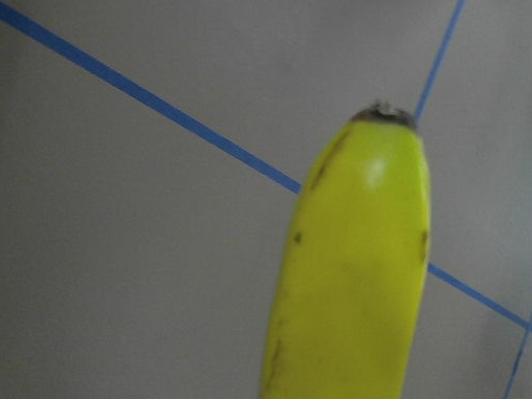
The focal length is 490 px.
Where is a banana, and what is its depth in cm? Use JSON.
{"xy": [351, 279], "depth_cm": 12.6}
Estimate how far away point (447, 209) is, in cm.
58.9
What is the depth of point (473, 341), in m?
0.66
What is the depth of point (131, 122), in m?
0.36
